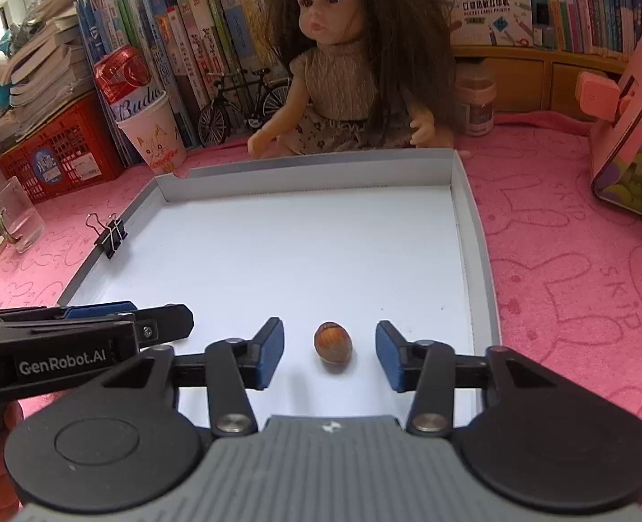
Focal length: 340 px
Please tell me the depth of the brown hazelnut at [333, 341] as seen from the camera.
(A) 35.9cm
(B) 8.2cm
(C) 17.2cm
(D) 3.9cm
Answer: (C) 17.2cm
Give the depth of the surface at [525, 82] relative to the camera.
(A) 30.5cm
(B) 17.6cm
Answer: (A) 30.5cm
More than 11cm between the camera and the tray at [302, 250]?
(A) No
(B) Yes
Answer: (B) Yes
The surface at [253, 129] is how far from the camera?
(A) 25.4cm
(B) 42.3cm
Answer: (B) 42.3cm
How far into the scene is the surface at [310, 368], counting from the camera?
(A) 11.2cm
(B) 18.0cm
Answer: (B) 18.0cm
